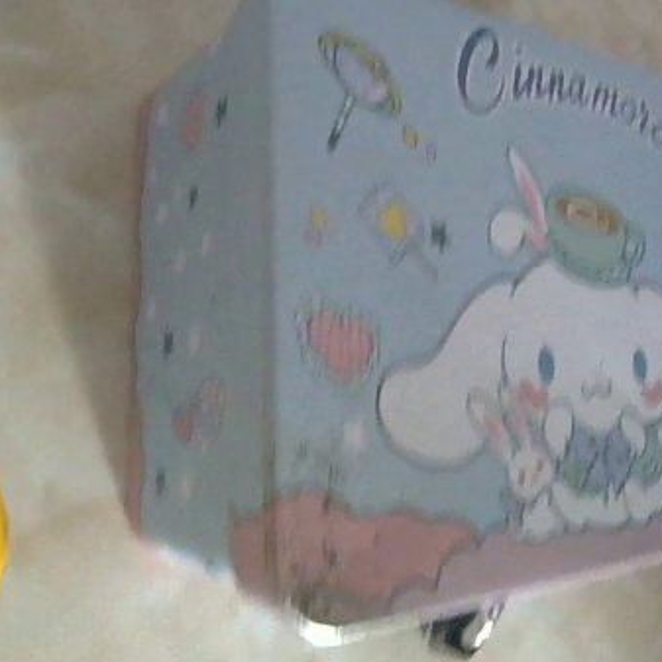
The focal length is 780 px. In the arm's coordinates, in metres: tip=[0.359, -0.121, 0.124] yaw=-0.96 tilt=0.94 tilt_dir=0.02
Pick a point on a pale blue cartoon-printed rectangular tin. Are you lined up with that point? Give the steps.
Pale blue cartoon-printed rectangular tin: pixel (454, 323)
Spot straight below the gripper: (50, 477)
Error right in the image: about 0.055 m
Error up in the image: about 0.032 m
Image right, in the arm's axes = (cos(yaw), sin(yaw)) = (cos(-0.96), sin(-0.96)) = (0.574, -0.819)
Image up, in the arm's axes = (-sin(yaw), cos(yaw)) = (0.819, 0.574)
Move = error right * image right + error up * image up = 0.055 * (0.574, -0.819) + 0.032 * (0.819, 0.574) = (0.058, -0.027) m
Goal = tip + move = (0.359, -0.121) + (0.058, -0.027) = (0.417, -0.148) m
Length of the move = sqrt(0.058^2 + (-0.027)^2) = 0.064 m
Lined up (within 0.02 m)? 0.064 >= 0.02, so no
